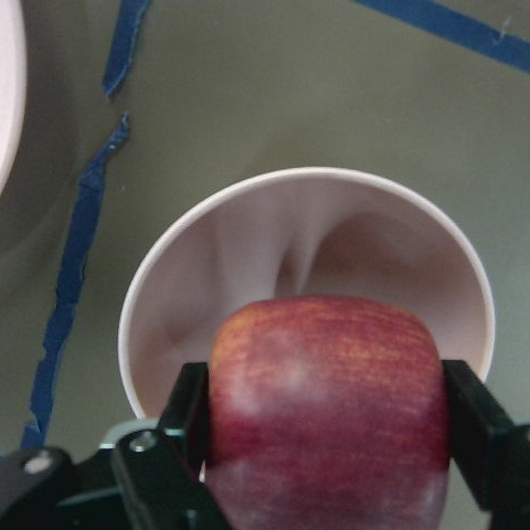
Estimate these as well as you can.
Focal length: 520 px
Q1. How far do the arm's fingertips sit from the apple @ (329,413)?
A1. 3.2 centimeters.

